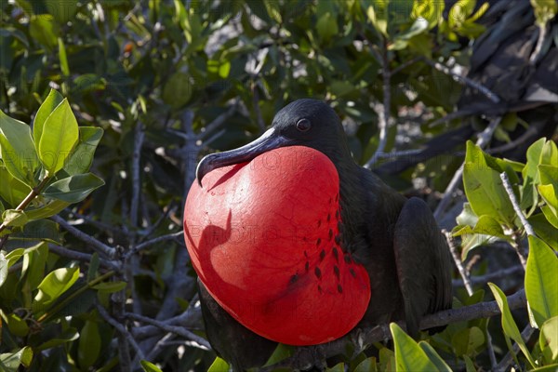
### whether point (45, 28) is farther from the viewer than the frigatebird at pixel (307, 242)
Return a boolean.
true

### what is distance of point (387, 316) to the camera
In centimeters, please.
~152.3 centimeters

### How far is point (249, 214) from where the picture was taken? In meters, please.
~1.313 meters

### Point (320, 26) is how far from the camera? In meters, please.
~1.947 meters

